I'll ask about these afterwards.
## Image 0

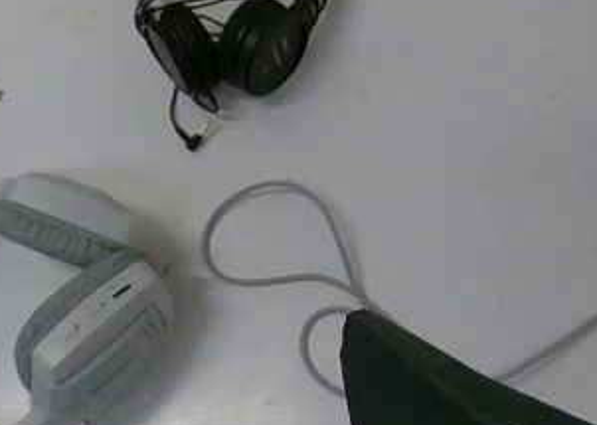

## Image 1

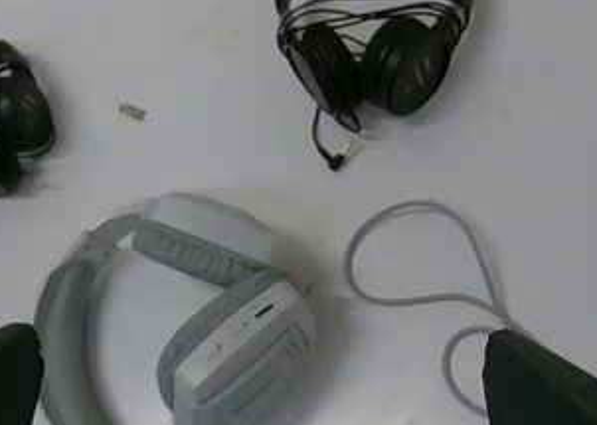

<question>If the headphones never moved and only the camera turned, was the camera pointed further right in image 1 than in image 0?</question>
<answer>no</answer>
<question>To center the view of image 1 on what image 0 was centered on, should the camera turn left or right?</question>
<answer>right</answer>
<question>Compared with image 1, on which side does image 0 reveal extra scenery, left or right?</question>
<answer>right</answer>
